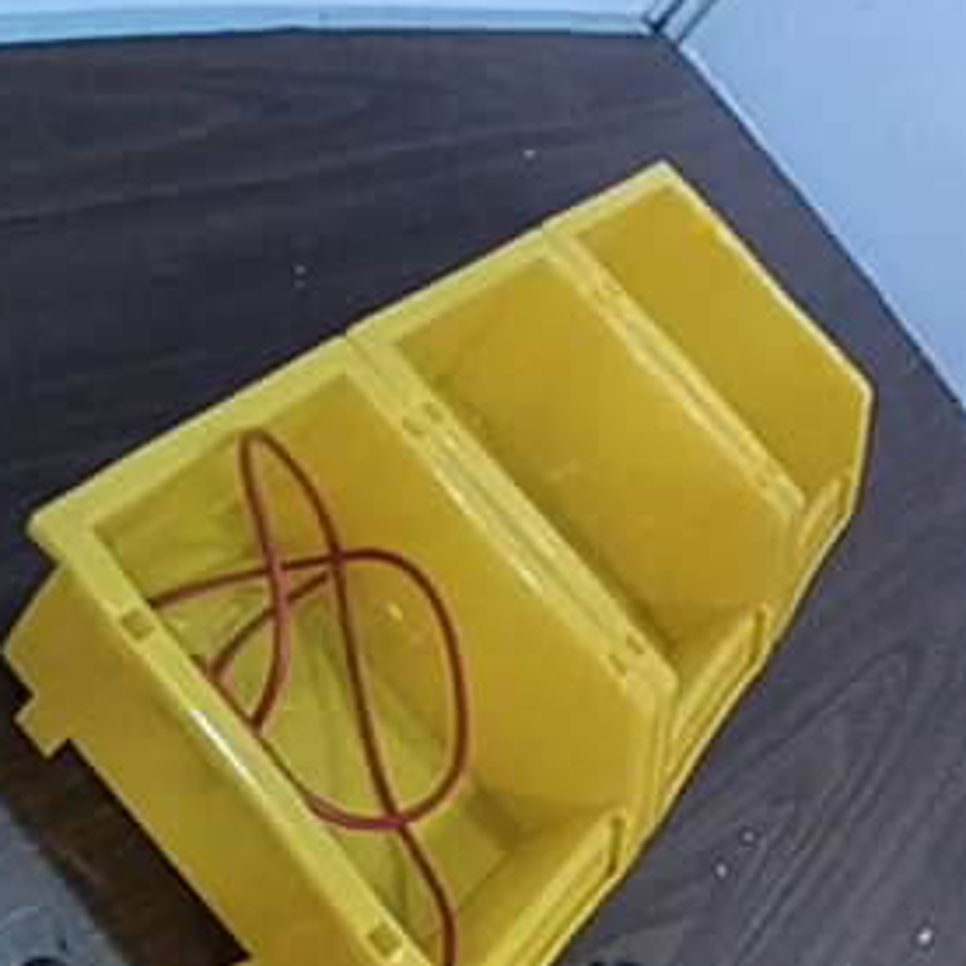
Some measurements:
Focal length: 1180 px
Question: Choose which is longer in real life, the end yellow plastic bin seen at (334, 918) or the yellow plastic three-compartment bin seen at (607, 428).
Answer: the yellow plastic three-compartment bin

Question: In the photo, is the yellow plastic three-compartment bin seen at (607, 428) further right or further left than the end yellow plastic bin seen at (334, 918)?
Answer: right

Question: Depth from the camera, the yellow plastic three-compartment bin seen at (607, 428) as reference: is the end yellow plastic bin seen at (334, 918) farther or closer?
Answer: closer

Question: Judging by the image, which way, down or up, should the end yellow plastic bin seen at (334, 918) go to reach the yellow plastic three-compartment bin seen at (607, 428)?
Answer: up

